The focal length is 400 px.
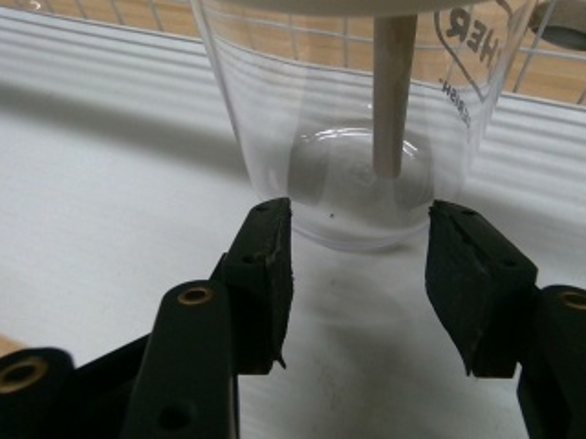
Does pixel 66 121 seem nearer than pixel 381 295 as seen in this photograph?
No

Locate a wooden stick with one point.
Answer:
(389, 90)

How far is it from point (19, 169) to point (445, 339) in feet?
0.571

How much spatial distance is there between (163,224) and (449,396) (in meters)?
0.107

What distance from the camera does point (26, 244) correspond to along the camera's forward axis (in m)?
0.149

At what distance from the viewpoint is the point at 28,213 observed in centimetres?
15.7

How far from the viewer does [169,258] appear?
0.138 m

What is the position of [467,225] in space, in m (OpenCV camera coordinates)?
(0.038, 0.001, 0.084)

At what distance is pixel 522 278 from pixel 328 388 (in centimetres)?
6.3

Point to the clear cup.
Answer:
(352, 138)

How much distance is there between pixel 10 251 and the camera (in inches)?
5.85

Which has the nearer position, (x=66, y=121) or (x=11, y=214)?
(x=11, y=214)

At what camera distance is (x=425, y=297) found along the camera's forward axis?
0.118 m

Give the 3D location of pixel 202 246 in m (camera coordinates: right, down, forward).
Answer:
(-0.030, 0.009, 0.138)

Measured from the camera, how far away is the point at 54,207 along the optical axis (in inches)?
6.17

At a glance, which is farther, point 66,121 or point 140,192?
point 66,121

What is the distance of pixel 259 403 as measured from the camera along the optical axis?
0.109 metres

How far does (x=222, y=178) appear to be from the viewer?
15.3 centimetres

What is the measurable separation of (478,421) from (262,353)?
64 mm
